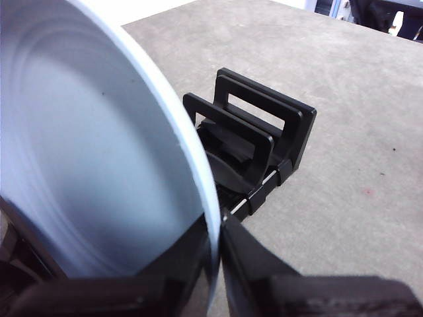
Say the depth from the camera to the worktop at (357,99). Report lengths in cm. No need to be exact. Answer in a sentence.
Measured from the camera, the worktop at (357,99) is 44 centimeters away.

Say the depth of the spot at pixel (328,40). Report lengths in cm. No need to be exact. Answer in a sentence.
Measured from the camera, the spot at pixel (328,40) is 58 centimeters away.

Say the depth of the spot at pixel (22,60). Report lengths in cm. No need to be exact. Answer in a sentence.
Measured from the camera, the spot at pixel (22,60) is 15 centimeters away.

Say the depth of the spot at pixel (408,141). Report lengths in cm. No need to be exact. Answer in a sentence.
Measured from the camera, the spot at pixel (408,141) is 38 centimeters away.

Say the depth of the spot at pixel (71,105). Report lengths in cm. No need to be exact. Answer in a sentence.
Measured from the camera, the spot at pixel (71,105) is 15 centimeters away.

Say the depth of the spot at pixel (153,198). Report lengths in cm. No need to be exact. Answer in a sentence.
Measured from the camera, the spot at pixel (153,198) is 15 centimeters away.

